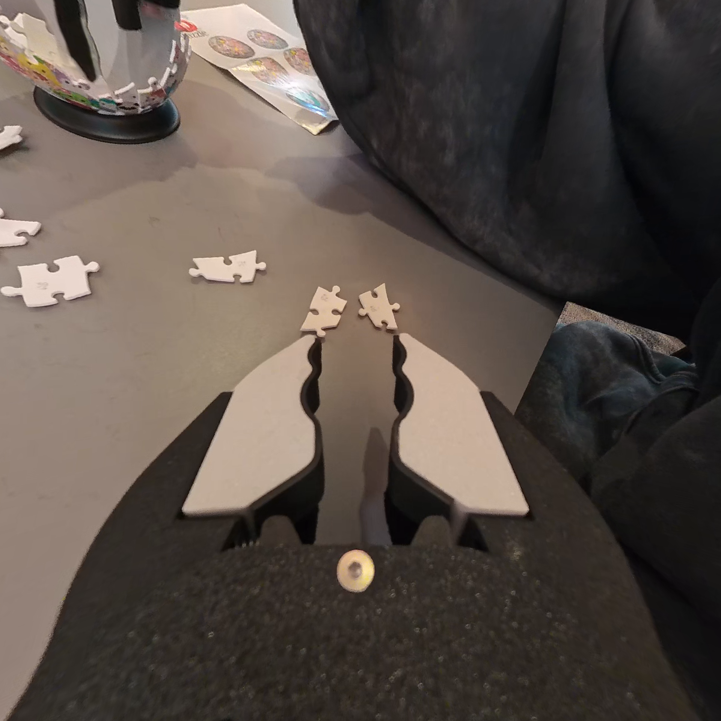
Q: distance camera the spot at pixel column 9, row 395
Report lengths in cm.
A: roughly 13.8 cm
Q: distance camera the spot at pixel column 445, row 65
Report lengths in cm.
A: roughly 21.2 cm
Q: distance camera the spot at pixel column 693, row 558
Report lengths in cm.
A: roughly 15.5 cm
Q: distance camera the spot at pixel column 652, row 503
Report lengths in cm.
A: roughly 17.6 cm
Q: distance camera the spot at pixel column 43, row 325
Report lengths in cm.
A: roughly 15.5 cm
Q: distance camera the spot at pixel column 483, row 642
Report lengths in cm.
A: roughly 4.2 cm
